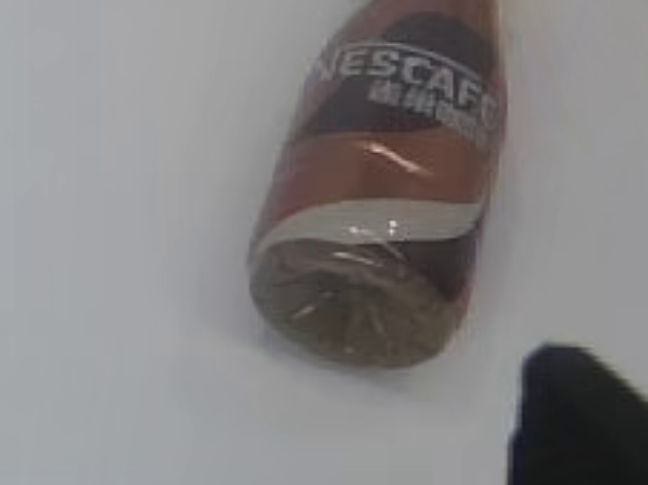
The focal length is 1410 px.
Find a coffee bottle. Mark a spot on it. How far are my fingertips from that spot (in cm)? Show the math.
Where the fingertips would meet: pixel (186, 451), depth: about 12.0 cm
Coffee bottle: pixel (371, 225), depth: about 34.8 cm
Ahead = object depth - fingertip depth = 34.8 - 12.0 = 22.8 cm
Right of the fingertips: about 5.0 cm
Down from the fingertips: about 0.4 cm
Total distance = sqrt(ahead^2 + right^2 + down^2) = sqrt(22.8^2 + 5.0^2 + 0.4^2) = 23.3 cm
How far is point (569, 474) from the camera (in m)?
0.104
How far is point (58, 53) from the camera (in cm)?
45.7
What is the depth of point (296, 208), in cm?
35.8
